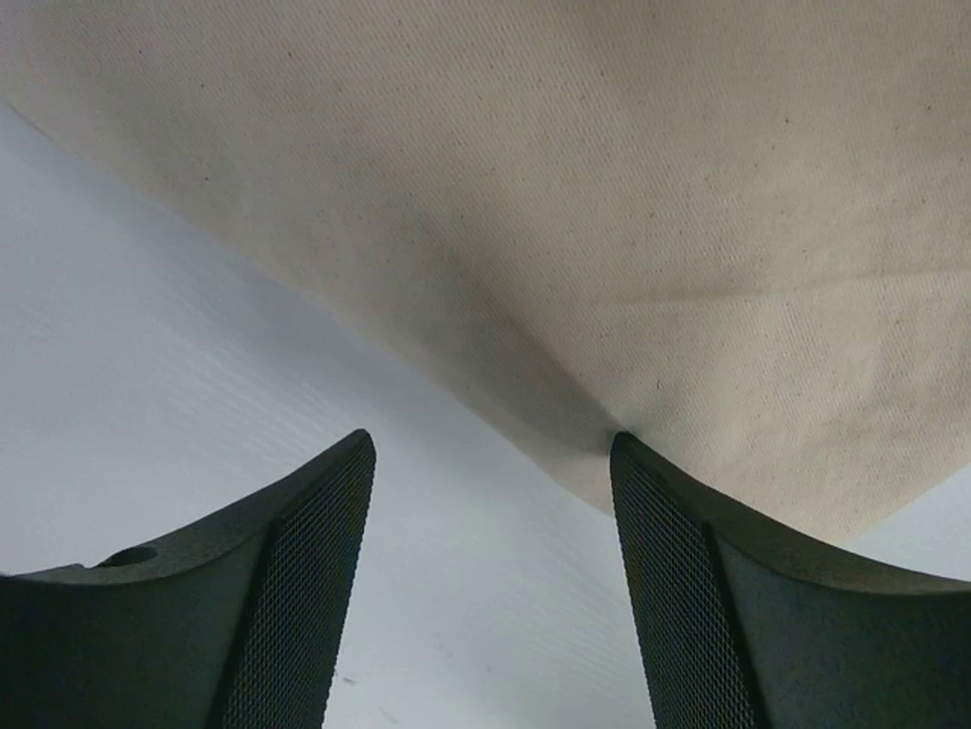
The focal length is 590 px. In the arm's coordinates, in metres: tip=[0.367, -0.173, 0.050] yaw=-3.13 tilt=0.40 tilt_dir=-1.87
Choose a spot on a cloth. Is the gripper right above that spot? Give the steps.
Cloth: pixel (675, 224)
Where the gripper would land: (487, 432)
Error right in the picture ≈ 0.040 m
Error up in the picture ≈ 0.057 m
Picture right, in the arm's axes = (cos(yaw), sin(yaw)) = (cos(-3.13), sin(-3.13)) = (-1.000, -0.012)
Picture up, in the arm's axes = (-sin(yaw), cos(yaw)) = (0.012, -1.000)
Move = error right · picture right + error up · picture up = 0.040 · (-1.000, -0.012) + 0.057 · (0.012, -1.000) = (-0.039, -0.057) m
Goal = tip + move = (0.367, -0.173) + (-0.039, -0.057) = (0.328, -0.230) m
Length of the move = √((-0.039)² + (-0.057)²) = 0.069 m
Lined up (within 0.02 m)? 0.069 ≥ 0.02, so no
